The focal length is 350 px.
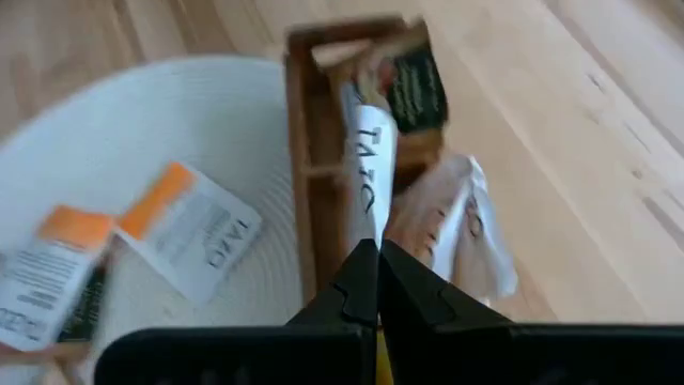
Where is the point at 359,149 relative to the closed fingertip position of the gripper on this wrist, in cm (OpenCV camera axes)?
(-0.6, -3.3, 0.5)

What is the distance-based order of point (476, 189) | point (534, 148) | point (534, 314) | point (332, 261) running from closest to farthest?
point (476, 189) < point (332, 261) < point (534, 314) < point (534, 148)

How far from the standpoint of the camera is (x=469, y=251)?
0.134 metres

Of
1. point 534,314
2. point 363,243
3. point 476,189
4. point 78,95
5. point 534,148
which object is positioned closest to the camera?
point 363,243

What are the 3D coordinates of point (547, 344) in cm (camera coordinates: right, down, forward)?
(2.0, 1.5, 3.4)

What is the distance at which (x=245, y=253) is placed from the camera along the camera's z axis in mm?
216

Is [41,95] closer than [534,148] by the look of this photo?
No

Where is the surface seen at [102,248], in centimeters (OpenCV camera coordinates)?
(-15.6, 3.4, 21.8)

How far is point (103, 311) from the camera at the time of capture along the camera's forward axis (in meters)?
0.207

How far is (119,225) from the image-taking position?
225 mm

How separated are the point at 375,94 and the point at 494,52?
14.4cm

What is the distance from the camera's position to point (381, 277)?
0.280ft

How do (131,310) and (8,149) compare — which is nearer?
(131,310)

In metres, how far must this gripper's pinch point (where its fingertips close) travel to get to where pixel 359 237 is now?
0.009

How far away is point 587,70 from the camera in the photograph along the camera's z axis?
0.256m

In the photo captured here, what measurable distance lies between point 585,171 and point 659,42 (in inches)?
5.23

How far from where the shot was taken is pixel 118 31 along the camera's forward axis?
28.6 cm

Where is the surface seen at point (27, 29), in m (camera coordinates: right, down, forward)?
(-0.271, -0.140, 0.290)

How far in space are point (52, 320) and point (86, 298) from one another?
0.066 ft

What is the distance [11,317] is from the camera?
0.206m

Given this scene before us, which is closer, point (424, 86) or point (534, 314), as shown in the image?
point (424, 86)

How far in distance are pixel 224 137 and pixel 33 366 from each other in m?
0.176

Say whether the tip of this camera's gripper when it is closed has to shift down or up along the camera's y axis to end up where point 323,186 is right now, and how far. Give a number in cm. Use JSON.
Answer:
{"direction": "up", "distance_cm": 2.2}

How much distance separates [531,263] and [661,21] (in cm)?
22.8

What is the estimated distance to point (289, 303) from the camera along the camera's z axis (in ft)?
0.675

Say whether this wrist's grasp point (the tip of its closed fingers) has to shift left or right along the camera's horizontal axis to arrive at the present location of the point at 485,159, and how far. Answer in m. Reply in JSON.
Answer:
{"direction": "right", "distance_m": 0.084}

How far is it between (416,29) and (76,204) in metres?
0.245
